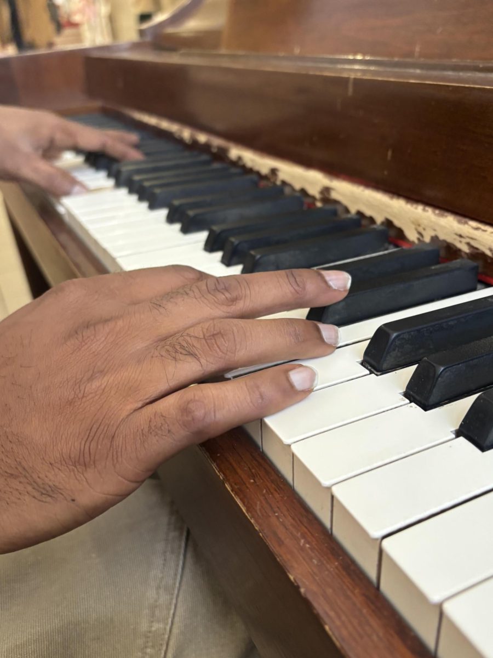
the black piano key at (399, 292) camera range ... 378 mm
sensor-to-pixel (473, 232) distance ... 390 mm
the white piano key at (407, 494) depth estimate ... 280 mm
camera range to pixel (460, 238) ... 398 mm
